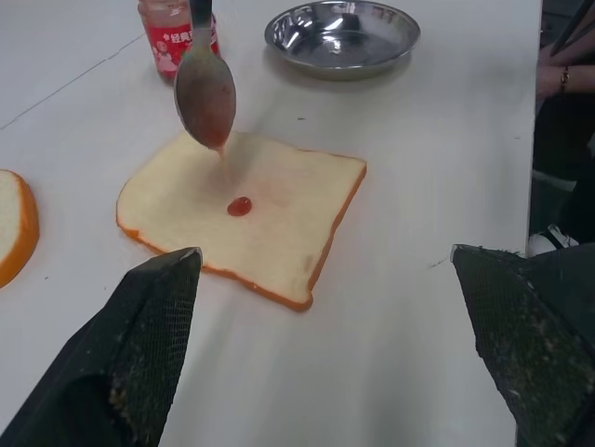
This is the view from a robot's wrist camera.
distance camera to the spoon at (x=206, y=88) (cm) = 18
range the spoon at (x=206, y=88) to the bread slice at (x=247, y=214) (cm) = 8
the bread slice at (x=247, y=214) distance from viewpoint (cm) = 23
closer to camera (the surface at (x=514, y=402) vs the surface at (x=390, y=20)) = surface at (x=514, y=402)
